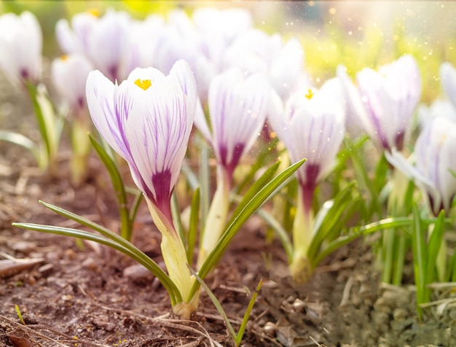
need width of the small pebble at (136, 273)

~0.008 m.

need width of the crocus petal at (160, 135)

~0.024 m.

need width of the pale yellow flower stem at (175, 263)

~0.009 m.

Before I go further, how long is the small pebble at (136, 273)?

~0.014 m.

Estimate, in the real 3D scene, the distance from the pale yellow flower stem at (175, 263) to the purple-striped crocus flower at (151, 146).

~0.058 m.

